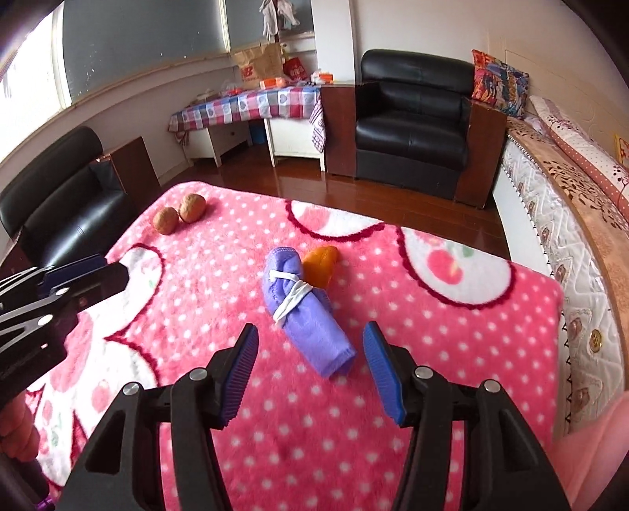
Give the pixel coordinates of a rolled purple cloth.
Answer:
(305, 311)

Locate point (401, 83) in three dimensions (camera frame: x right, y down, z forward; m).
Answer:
(0.555, -1.147, 1.116)

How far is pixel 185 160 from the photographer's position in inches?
67.03

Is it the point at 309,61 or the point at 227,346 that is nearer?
the point at 227,346

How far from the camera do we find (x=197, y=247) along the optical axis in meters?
0.24

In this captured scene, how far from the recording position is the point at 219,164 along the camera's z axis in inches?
64.91

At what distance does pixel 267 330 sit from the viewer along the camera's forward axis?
17.0 centimetres

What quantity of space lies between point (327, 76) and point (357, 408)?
160.8 cm

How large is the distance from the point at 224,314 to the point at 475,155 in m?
1.19

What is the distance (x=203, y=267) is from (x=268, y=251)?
6.7 centimetres

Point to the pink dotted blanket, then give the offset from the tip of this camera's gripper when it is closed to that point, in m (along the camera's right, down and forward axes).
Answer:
(452,338), offset (0.100, 0.016, 0.019)

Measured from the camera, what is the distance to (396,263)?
19.7 centimetres

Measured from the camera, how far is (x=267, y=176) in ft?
4.68

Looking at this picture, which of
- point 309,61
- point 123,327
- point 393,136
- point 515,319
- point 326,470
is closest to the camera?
point 326,470

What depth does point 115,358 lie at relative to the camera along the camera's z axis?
0.15 meters

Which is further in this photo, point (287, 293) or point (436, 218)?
point (436, 218)

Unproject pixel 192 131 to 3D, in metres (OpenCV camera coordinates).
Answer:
(-0.923, -1.033, 1.482)

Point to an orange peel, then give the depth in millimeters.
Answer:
(320, 265), 189 millimeters

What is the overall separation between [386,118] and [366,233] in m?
1.13

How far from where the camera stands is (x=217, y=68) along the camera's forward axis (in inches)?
59.07
